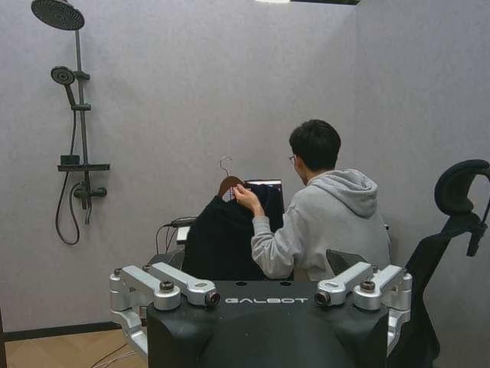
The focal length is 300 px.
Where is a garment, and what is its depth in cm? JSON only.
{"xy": [334, 215], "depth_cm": 98.2}
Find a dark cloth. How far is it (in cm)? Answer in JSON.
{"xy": [218, 248], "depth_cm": 119.0}
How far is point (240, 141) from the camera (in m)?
1.995
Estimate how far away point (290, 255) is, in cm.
100.2
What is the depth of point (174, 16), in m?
1.849
